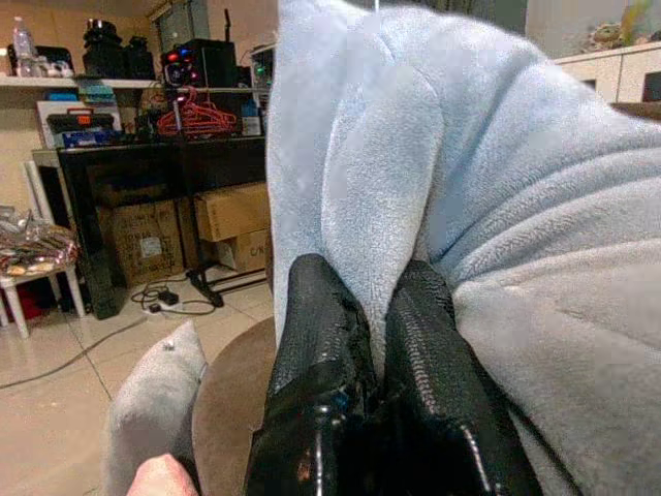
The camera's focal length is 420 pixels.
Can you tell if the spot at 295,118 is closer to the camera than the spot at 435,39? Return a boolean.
false
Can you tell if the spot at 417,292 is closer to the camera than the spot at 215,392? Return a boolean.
true
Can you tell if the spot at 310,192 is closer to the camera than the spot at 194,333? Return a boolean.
true
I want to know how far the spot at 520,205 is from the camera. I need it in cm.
roughly 8.6 centimeters
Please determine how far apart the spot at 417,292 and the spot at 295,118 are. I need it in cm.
roughly 7.0 centimeters
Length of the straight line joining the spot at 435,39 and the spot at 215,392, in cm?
roughly 56.0 centimeters
